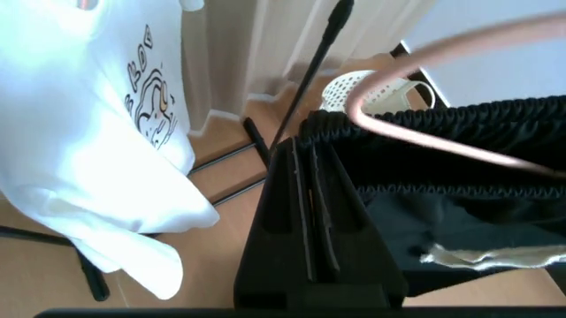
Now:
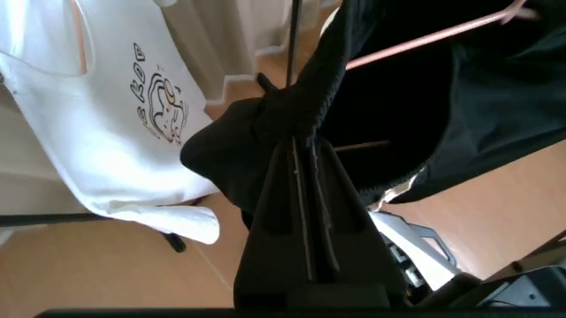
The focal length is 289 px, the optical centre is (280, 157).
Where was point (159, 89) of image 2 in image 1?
[155, 88]
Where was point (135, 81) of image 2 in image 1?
[134, 64]
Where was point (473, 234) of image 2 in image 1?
out of view
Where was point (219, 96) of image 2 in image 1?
[200, 128]
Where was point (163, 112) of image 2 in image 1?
[150, 116]
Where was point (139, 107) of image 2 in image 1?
[128, 95]
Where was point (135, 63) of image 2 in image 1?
[141, 45]
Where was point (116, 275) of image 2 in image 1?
out of view
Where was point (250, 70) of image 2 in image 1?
[239, 110]
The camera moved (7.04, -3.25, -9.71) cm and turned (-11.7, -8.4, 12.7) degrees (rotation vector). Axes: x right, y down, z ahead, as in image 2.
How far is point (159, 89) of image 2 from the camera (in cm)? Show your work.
Match in image 1: (155, 88)
Lens distortion: small
Without the rotation = (155, 88) rotated by (11.7, 8.4, -12.7) degrees = (178, 54)
Disparity in y = 54 - 89 = -35 px
Pixels from centre = 54 - 157 = -103 px
Depth = (focal length · move down - pixels from centre · move ahead) / disparity = (289 · (-3.25) - (-103) · (-9.71)) / (-35) = (-939.25 - 1000.13) / (-35) = -1939.38 / (-35) = 55.4 cm
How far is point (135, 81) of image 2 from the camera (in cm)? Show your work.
Match in image 1: (134, 64)
Lens distortion: small
Without the rotation = (134, 64) rotated by (11.7, 8.4, -12.7) degrees = (152, 34)
Disparity in y = 34 - 81 = -47 px
Pixels from centre = 34 - 157 = -123 px
Depth = (focal length · move down - pixels from centre · move ahead) / disparity = (289 · (-3.25) - (-123) · (-9.71)) / (-47) = (-939.25 - 1194.33) / (-47) = -2133.58 / (-47) = 45.4 cm
